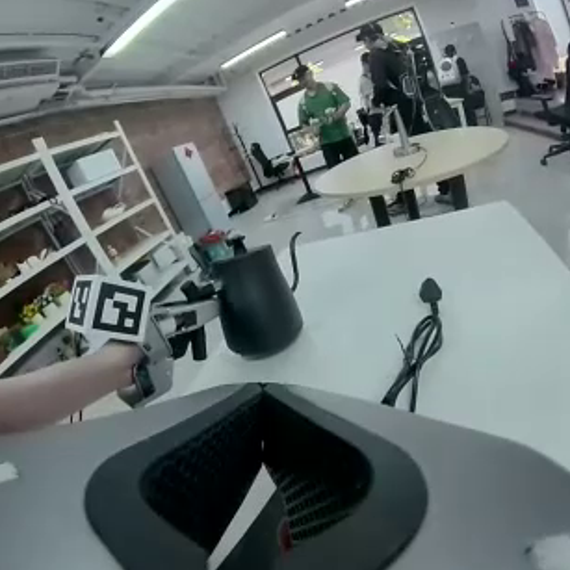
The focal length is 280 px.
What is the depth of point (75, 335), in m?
2.25
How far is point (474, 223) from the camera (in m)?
0.52
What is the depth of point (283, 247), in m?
3.02
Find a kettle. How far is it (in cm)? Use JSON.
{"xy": [259, 297], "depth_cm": 41.2}
